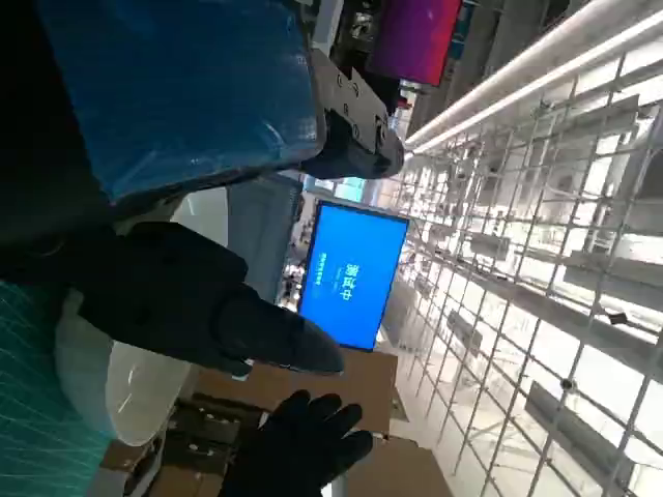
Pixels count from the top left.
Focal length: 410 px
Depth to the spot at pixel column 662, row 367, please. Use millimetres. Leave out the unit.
2115
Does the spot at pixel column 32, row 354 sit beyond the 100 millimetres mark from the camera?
Yes.
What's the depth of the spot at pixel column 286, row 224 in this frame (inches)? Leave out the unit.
53.2
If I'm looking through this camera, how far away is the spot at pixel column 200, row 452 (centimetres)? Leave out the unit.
276.8
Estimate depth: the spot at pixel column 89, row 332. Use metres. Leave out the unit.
0.239
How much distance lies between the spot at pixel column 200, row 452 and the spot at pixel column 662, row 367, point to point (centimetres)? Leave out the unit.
282.5
